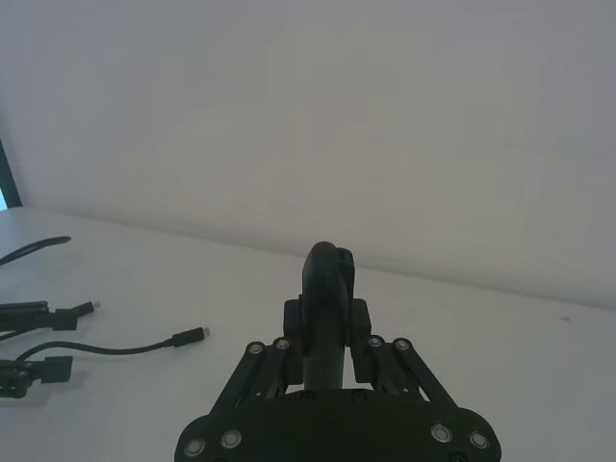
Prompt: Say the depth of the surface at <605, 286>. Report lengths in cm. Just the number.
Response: 38.3

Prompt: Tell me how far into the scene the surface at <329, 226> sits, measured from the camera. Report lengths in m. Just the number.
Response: 0.488

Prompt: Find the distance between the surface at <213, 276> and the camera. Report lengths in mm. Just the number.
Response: 433

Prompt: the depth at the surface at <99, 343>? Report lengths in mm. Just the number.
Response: 351

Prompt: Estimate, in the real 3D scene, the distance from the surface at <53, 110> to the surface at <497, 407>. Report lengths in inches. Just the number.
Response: 28.4

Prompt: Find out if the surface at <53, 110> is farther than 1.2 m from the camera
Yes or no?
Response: no

